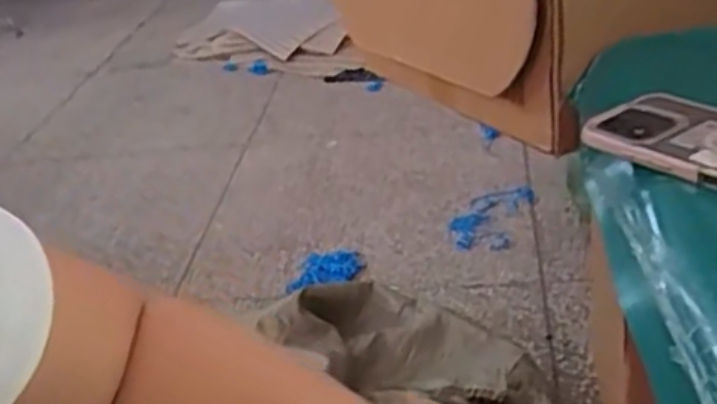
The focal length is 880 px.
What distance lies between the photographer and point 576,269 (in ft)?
5.893

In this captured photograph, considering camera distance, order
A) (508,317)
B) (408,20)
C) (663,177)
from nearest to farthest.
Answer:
(663,177) < (408,20) < (508,317)

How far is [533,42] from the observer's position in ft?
2.519

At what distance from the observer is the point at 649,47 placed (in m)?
0.720

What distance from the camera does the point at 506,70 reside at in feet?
2.611

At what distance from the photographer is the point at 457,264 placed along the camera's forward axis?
1923mm

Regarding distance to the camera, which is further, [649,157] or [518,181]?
[518,181]

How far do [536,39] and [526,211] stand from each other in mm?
1364

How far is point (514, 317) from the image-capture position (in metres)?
1.710

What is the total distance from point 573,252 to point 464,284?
0.784 feet

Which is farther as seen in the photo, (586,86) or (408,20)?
(408,20)

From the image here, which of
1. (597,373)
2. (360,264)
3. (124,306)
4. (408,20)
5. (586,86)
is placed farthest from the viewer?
(360,264)

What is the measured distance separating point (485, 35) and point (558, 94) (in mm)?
82

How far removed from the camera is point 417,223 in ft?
6.912

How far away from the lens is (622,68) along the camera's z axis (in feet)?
2.406

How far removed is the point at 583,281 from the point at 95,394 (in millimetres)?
1491

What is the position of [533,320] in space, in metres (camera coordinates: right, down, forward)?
(0.338, 0.228, 1.682)

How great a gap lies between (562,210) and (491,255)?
0.851ft

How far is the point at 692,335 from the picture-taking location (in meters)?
0.418

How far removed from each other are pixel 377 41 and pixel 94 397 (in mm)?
656

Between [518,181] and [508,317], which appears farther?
[518,181]

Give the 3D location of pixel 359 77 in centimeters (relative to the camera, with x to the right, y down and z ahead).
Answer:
(0.3, -39.7, 284.4)

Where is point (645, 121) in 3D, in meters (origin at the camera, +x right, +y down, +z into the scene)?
(0.195, -0.055, 0.602)
